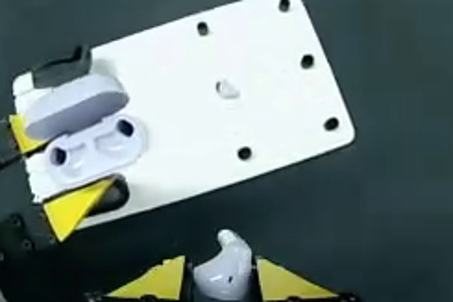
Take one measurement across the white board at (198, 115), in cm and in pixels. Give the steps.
Real size ~ 15.8 cm
Opposite edges: (168, 25), (222, 187)
Apparent size = sqrt((222 - 168)**2 + (187 - 25)**2) = 171 px
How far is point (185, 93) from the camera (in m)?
0.346
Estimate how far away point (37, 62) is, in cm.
36.9
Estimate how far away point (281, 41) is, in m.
0.354
